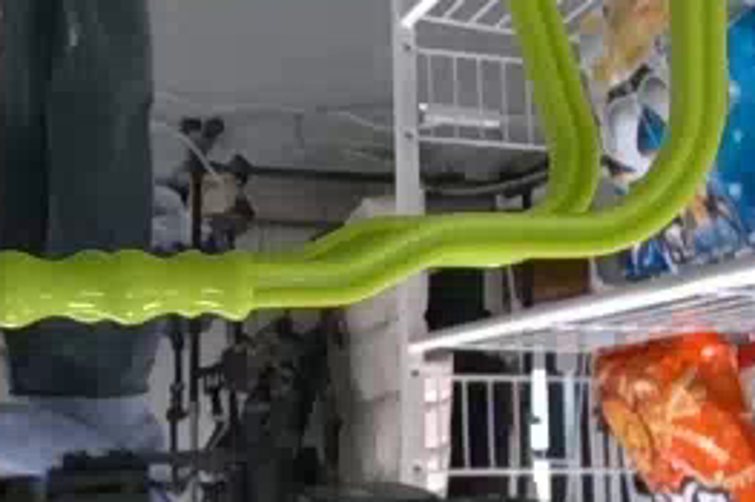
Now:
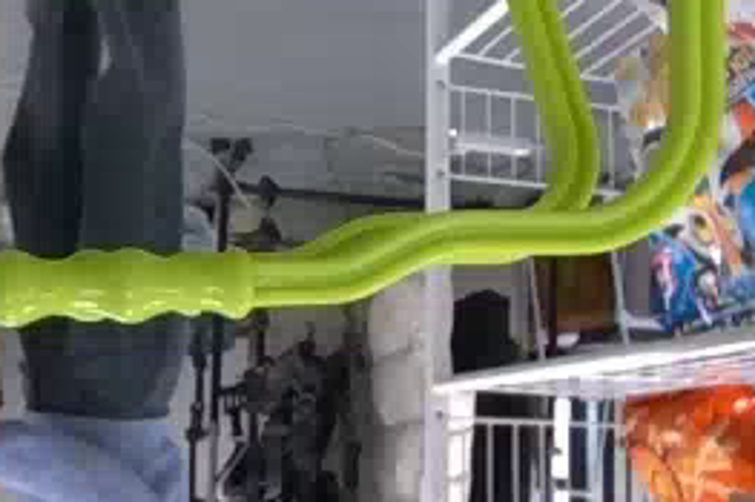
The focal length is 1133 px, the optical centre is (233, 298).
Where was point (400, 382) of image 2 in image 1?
[378, 356]
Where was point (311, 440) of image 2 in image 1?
[290, 417]
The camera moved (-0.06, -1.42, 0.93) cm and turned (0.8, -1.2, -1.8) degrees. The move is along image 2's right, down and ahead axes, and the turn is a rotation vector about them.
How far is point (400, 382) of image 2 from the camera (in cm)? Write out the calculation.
In image 1: (378, 356)
Lens distortion: small
With the camera's turn undone = (378, 356) rotated by (-0.8, 1.2, 1.8) degrees = (400, 377)
Disparity in y = 377 - 382 = -5 px, too small to triangulate
Depth by eye ≈ 311.1 cm
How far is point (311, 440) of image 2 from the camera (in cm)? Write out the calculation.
In image 1: (290, 417)
Lens distortion: small
With the camera's turn undone = (290, 417) rotated by (-0.8, 1.2, 1.8) degrees = (310, 435)
Disparity in y = 435 - 440 = -5 px, too small to triangulate
Depth by eye ≈ 310.8 cm
